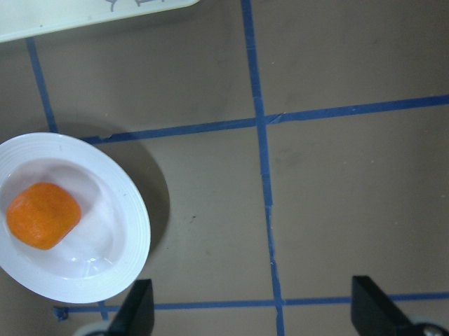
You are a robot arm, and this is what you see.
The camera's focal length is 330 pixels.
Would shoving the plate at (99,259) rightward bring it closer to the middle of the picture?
yes
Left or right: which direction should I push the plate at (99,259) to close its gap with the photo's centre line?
right
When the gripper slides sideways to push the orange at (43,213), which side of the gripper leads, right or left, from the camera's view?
left
